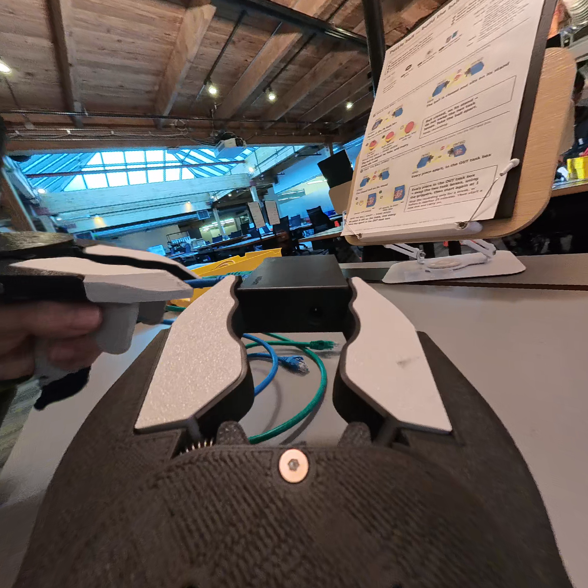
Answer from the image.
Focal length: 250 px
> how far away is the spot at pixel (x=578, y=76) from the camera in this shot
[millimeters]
Looks like 1140 mm.
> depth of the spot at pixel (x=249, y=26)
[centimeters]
330.3 cm.
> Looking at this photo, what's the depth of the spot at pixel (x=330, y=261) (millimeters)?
Close to 155 mm.
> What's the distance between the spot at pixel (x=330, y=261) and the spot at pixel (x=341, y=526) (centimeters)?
12.9 cm or so.
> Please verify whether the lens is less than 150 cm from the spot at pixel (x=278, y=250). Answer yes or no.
yes
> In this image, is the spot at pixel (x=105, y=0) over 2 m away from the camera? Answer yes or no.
yes
